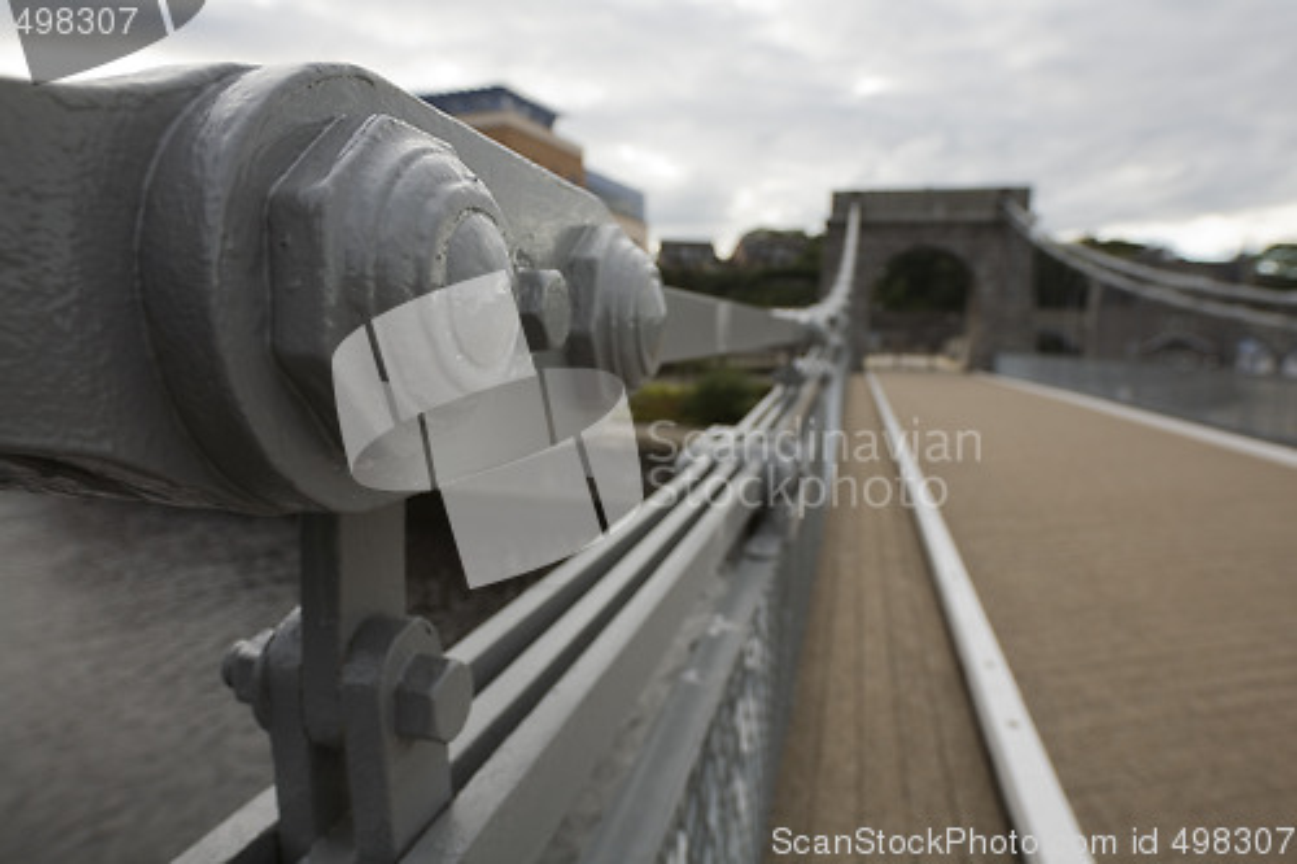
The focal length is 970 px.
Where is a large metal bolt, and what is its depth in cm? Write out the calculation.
Location: (616, 304)
Edges: (600, 227), (629, 387)
Size in pixels = sqrt((629 - 600)^2 + (387 - 227)^2) = 163 px
True size ≈ 15.3 cm
Distance = focal length * true size / size in pixels = 970 * 15.3 / 163 = 91.0 cm
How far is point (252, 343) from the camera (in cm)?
57.0
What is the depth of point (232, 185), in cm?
55.7
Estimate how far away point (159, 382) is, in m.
0.559
